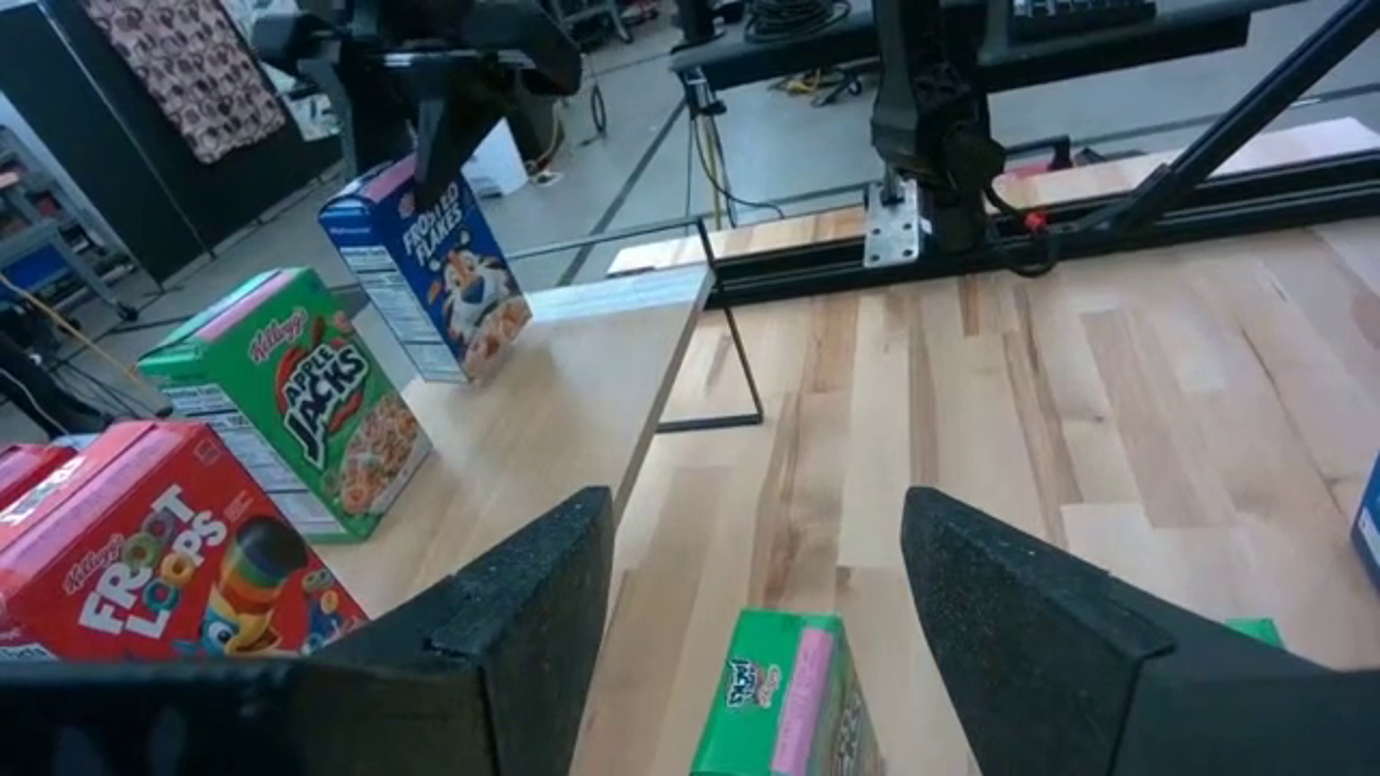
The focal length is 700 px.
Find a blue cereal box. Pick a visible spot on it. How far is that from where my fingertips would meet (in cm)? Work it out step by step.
Where the fingertips would meet: pixel (761, 516), depth ≈ 11.0 cm
Blue cereal box: pixel (423, 257), depth ≈ 39.3 cm
Ahead = object depth − fingertip depth = 39.3 − 11.0 = 28.3 cm
Right of the fingertips ≈ -16.4 cm
Down from the fingertips ≈ -9.6 cm
Distance = √(ahead² + right² + down²) = √(28.3² + (-16.4)² + (-9.6)²) = 34.1 cm
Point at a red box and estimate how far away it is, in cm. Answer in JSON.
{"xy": [26, 460], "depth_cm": 23.7}
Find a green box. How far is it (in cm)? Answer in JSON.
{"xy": [788, 729], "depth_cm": 23.5}
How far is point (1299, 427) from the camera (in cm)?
40.7
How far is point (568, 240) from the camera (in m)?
3.286
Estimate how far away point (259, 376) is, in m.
0.302
